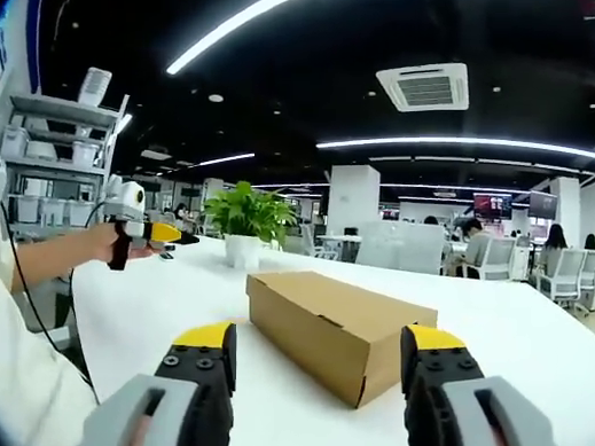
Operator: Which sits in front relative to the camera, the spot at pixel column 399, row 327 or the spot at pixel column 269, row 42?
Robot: The spot at pixel column 399, row 327.
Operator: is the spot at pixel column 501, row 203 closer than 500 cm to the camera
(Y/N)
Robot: Y.
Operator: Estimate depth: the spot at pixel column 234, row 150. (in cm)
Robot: 518 cm.
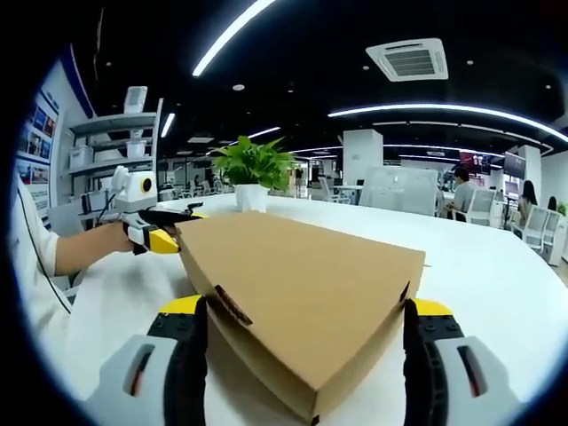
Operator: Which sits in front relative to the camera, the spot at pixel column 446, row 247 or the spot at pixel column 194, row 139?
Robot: The spot at pixel column 446, row 247.
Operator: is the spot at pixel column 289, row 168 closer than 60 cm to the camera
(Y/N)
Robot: N.
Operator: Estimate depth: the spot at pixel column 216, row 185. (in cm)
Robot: 496 cm.
